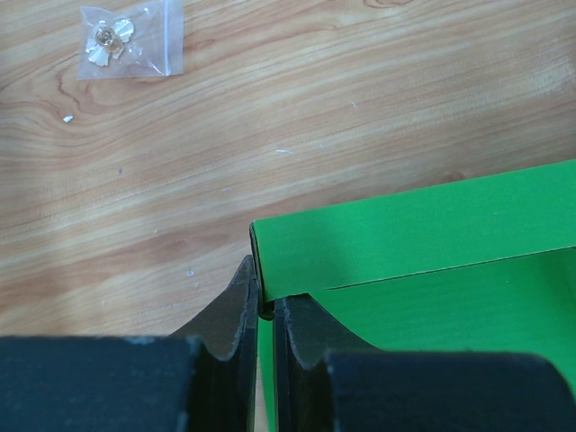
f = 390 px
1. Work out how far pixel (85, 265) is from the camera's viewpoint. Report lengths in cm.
19.3
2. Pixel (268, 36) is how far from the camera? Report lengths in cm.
20.0
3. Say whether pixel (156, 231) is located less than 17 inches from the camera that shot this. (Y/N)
Y
